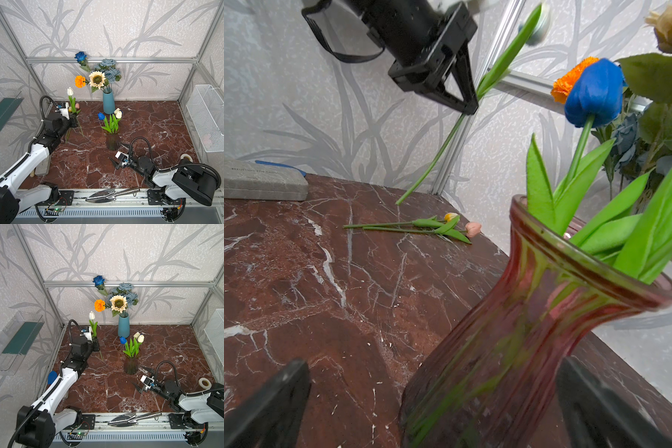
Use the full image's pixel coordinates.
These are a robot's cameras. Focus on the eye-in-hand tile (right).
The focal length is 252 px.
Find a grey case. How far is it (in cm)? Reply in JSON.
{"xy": [247, 183], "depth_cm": 40.1}
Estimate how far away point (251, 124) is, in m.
0.554
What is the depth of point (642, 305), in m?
0.115
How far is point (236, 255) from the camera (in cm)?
31.3
